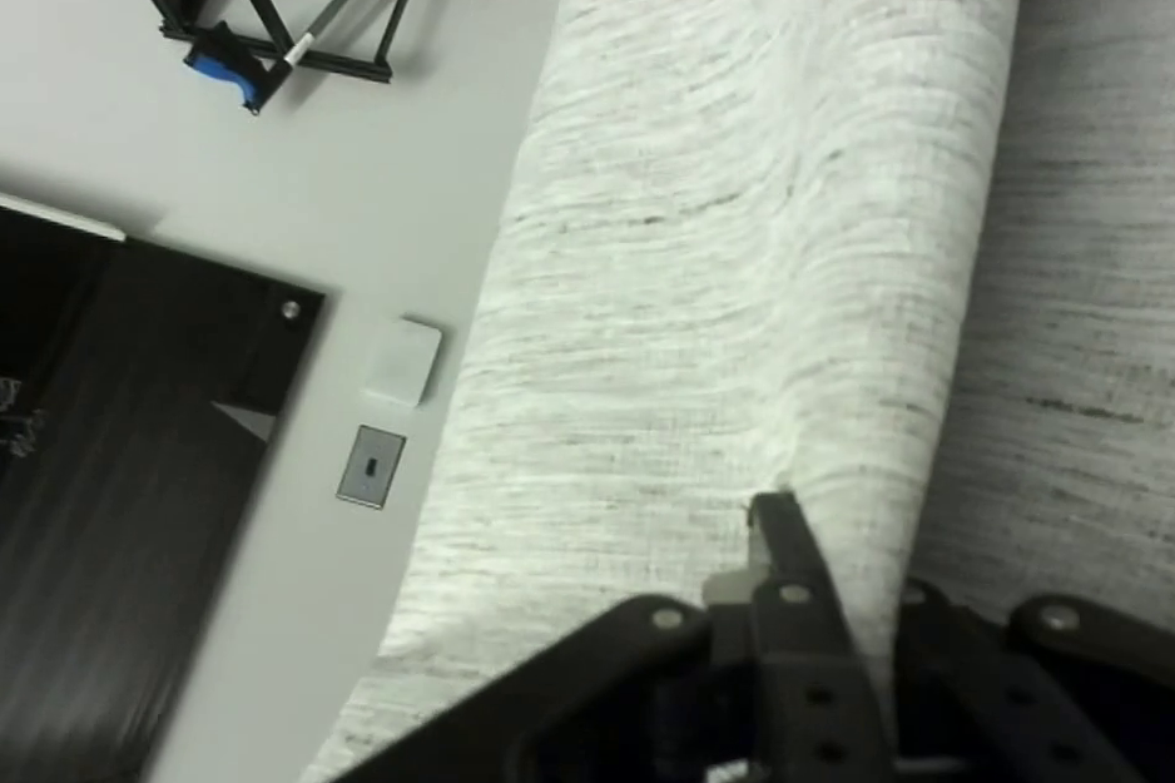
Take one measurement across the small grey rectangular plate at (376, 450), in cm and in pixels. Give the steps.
True span ~ 11.0 cm
Opposite edges: (358, 503), (382, 432)
Span in the image = sqrt((382 - 358)**2 + (503 - 432)**2) = 75 px
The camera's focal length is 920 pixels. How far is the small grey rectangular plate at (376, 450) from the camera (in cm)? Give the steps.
Distance from the camera = focal length * true span / span in the image = 920 * 11.0 / 75 = 134.9 cm
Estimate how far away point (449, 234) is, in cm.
144.7
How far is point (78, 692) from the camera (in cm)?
123.8
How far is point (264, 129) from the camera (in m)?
1.458
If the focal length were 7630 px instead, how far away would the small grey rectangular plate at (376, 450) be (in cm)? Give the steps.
Distance from the camera = focal length * true span / span in the image = 7630 * 11.0 / 75 = 1119.1 cm
